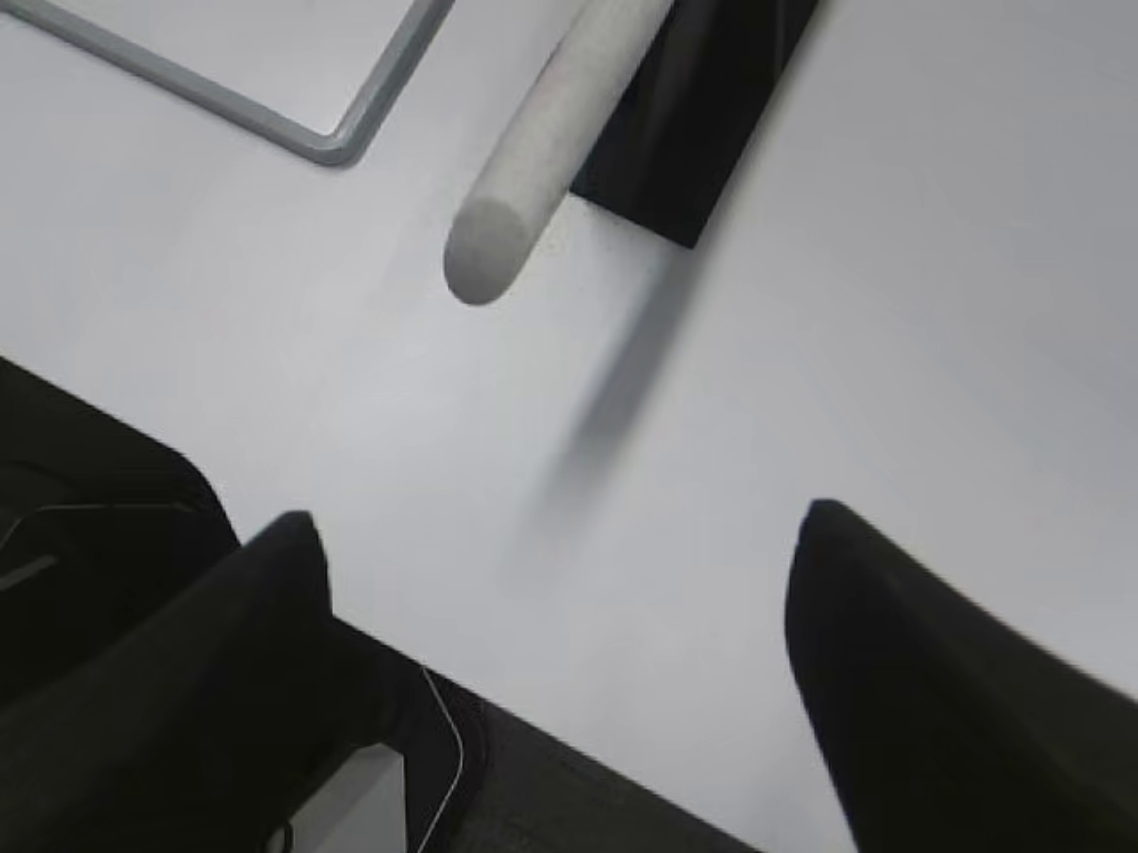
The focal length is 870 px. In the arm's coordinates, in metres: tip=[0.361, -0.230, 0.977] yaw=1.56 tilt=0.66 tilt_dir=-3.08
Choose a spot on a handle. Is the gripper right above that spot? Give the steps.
Handle: at (543, 150)
Where the gripper would land: (583, 588)
Offset right in the image ≈ -0.005 m
Offset up in the image ≈ 0.091 m
Image right, in the arm's axes = (cos(yaw), sin(yaw)) = (cos(1.56), sin(1.56)) = (0.011, 1.000)
Image up, in the arm's axes = (-sin(yaw), cos(yaw)) = (-1.000, 0.011)
Move = offset right × image right + offset up × image up = -0.005 × (0.011, 1.000) + 0.091 × (-1.000, 0.011) = (-0.091, -0.004) m
New position = tip + move = (0.361, -0.230) + (-0.091, -0.004) = (0.270, -0.234) m
Distance to move = √((-0.091)² + (-0.004)²) = 0.091 m
Lined up (within 0.02 m)? 0.091 ≥ 0.02, so no
